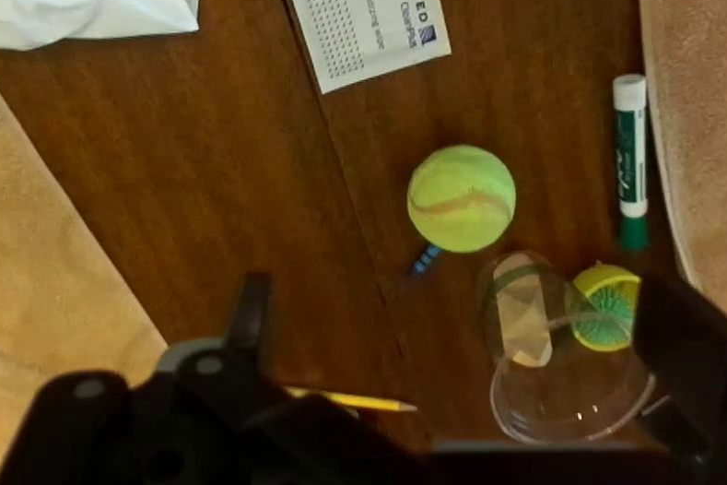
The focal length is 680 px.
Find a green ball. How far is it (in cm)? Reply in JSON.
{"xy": [460, 184], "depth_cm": 38.0}
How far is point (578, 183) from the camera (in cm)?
44.5
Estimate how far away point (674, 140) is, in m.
0.428
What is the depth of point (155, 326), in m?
0.468
